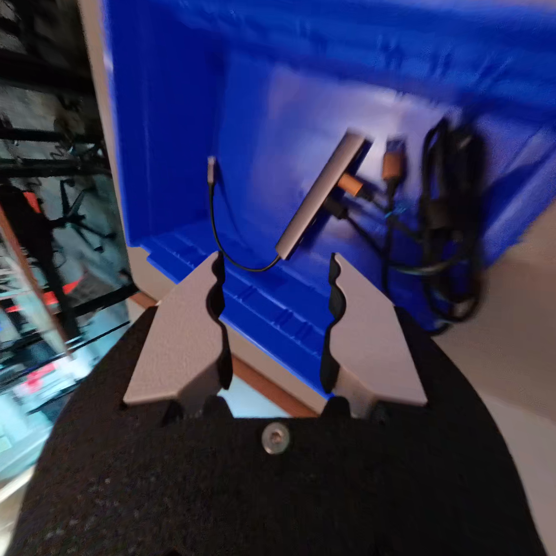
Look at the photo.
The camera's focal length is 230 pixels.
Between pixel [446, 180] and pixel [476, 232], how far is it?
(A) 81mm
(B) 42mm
B
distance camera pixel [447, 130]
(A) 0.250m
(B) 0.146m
B
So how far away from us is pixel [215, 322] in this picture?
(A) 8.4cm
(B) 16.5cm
A
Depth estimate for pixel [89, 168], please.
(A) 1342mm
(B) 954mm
A
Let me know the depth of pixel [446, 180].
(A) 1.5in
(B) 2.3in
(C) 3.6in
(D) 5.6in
D
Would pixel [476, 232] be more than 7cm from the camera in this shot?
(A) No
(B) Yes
B
